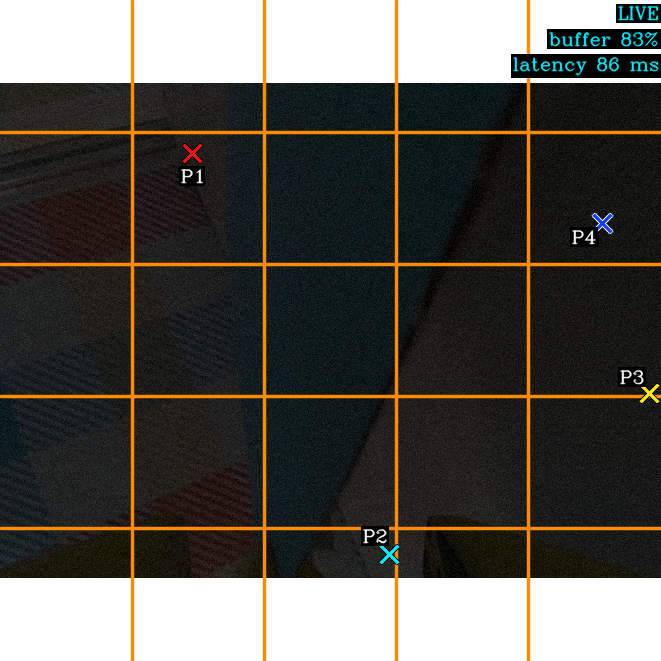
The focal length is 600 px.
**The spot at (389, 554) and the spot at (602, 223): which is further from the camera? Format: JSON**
{"value": "spot at (389, 554)"}

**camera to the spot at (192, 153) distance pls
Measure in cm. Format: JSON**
{"value_cm": 60.4}

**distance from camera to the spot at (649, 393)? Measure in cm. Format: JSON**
{"value_cm": 21.7}

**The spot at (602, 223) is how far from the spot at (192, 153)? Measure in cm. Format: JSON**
{"value_cm": 48.2}

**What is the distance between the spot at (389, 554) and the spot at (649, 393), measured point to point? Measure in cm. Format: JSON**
{"value_cm": 33.2}

